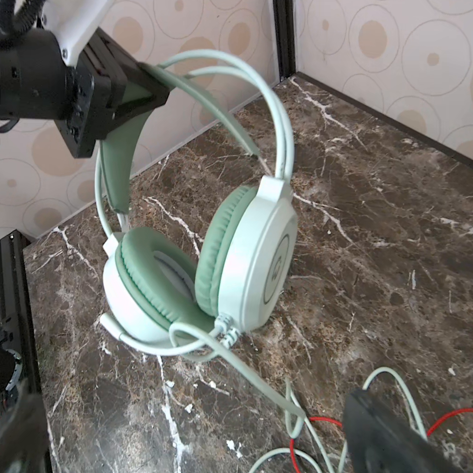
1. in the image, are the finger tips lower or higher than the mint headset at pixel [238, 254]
lower
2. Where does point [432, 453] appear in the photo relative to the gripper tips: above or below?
below
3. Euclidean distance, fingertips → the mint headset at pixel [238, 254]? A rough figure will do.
4 in
